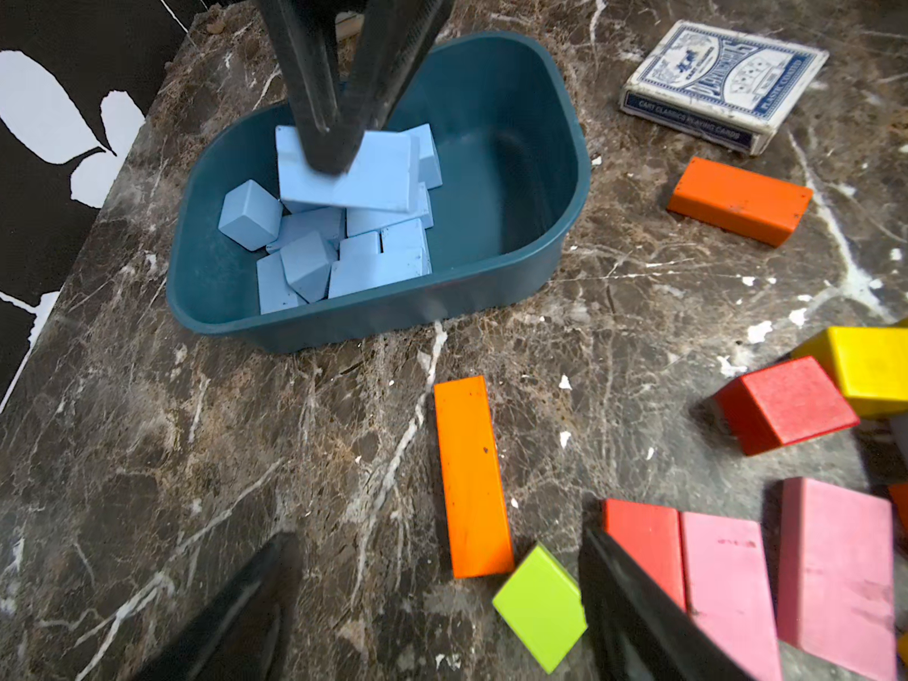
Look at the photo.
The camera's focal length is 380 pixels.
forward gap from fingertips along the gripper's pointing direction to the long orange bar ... 7.7 centimetres
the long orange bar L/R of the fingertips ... right
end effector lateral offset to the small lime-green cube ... right: 4.3 centimetres
